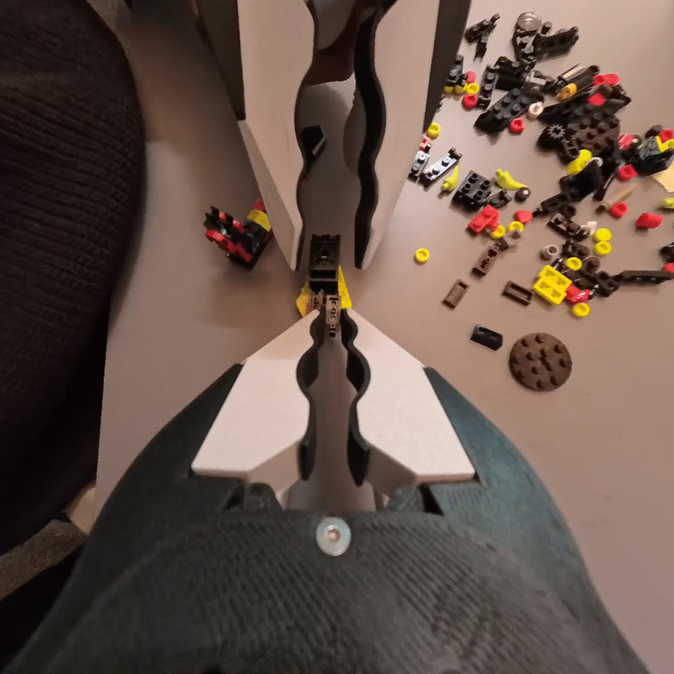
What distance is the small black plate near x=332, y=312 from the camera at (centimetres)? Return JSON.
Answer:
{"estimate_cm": 15.1}
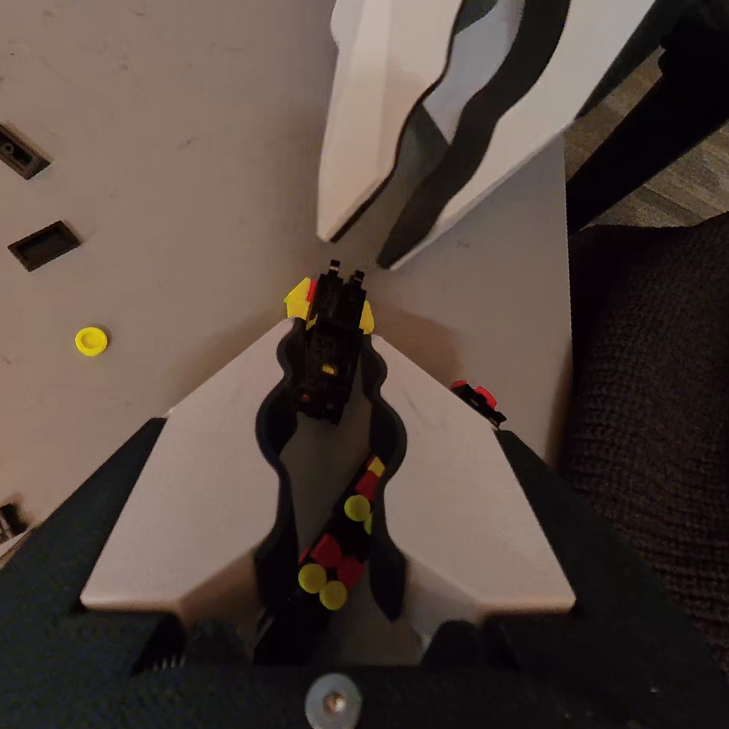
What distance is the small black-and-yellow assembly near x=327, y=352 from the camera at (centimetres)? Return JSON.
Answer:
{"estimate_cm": 14.8}
